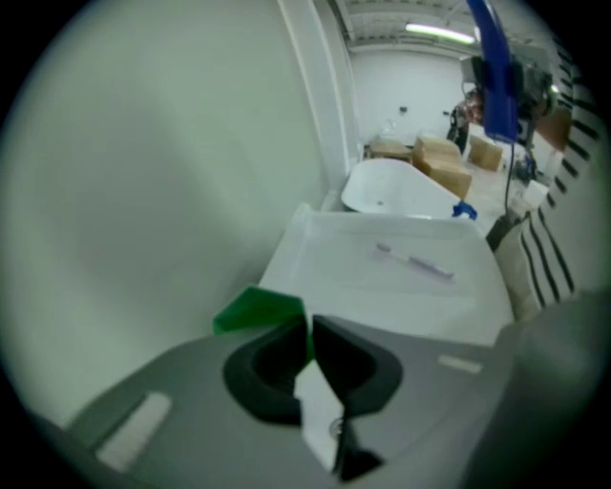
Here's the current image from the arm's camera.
distance between the spot at pixel 295,270 and the table at 382,297: 19.1 centimeters
less depth (the spot at pixel 295,270 vs the table at 382,297): the table at 382,297
camera range to the toothbrush at 418,262: 26.3 centimeters
nearer item, the spot at pixel 245,192 vs the spot at pixel 310,148: the spot at pixel 245,192
which farther the spot at pixel 312,183 or the spot at pixel 389,210: the spot at pixel 389,210
distance from camera to the spot at pixel 355,261: 30.8 centimeters
the spot at pixel 216,154 z-depth: 26.7 centimeters
